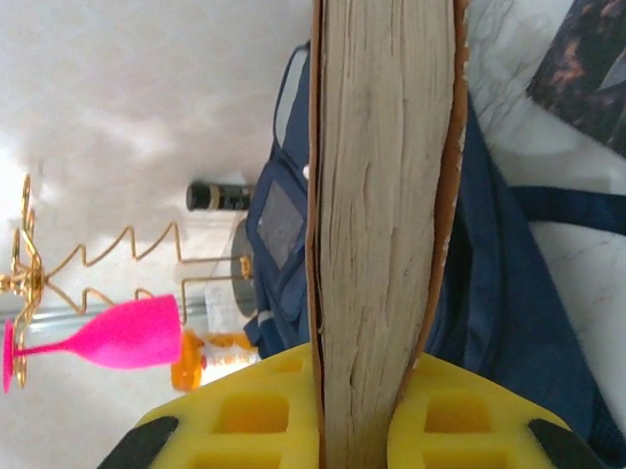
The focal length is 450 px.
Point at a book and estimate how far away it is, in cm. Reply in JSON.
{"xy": [388, 96], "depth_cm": 5.4}
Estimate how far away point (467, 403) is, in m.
0.071
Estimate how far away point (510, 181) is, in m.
0.308
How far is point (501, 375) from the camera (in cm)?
24.0
